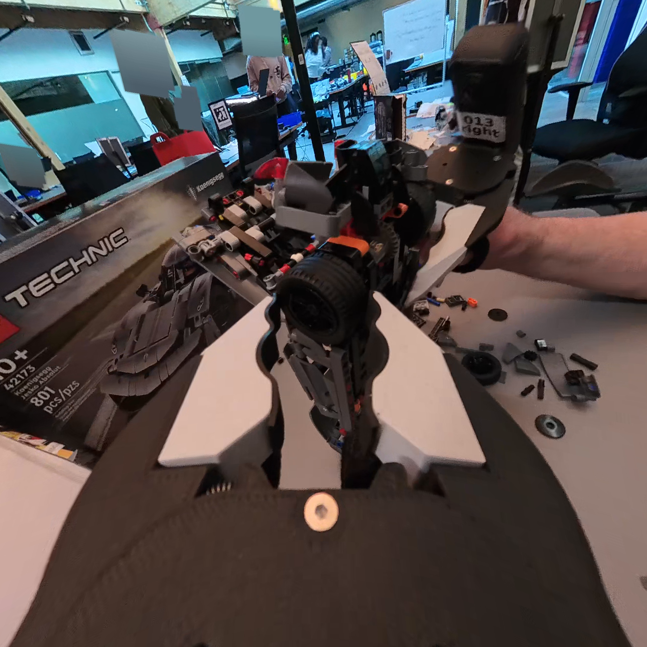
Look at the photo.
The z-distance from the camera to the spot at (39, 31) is 15.2 ft.
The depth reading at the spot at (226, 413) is 0.2 ft.
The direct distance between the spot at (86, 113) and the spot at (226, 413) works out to 24.9 ft.
